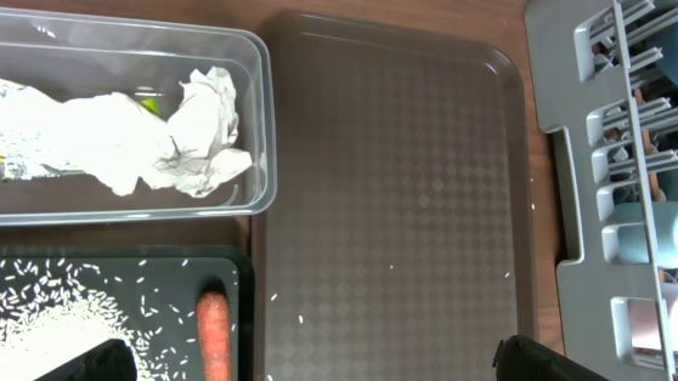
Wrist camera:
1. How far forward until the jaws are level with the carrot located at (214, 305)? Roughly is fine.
Approximately 19 cm.
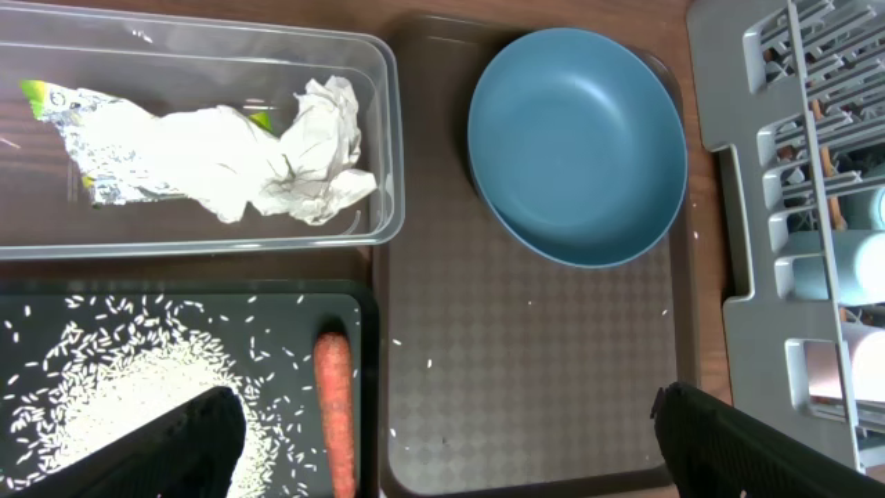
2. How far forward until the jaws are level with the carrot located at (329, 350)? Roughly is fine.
Approximately 19 cm.
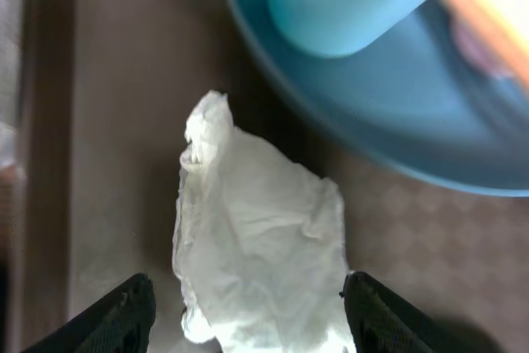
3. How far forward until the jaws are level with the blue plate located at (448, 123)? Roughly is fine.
Approximately 8 cm.
